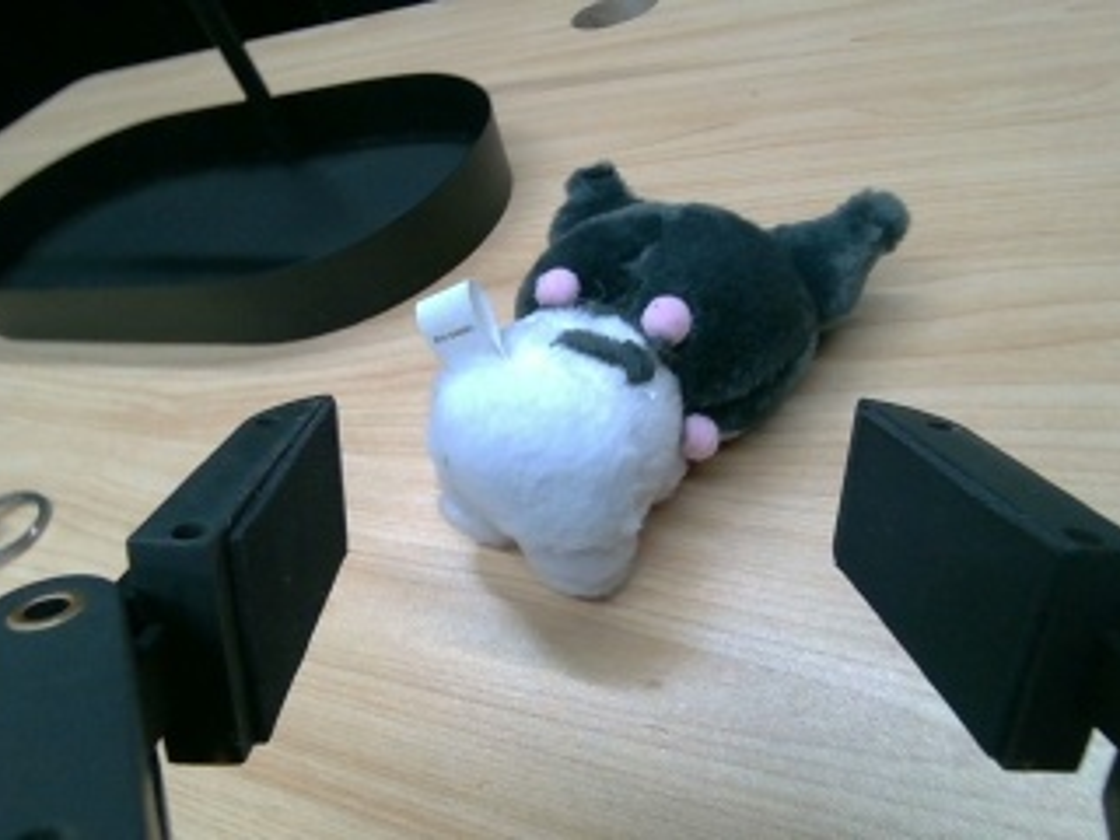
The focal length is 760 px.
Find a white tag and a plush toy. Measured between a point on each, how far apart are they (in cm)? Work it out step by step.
White tag: at (453, 313), depth ≈ 14.4 cm
Plush toy: at (680, 302), depth ≈ 15.6 cm
Difference in the image plane ≈ 4.6 cm
Depth difference = 15.6 - 14.4 = 1.2 cm
Distance = √(difference in the image plane² + depth difference²) = √(4.6² + 1.2²) = 4.8 cm
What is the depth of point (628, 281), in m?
0.164
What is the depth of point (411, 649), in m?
0.175
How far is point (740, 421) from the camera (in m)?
0.173
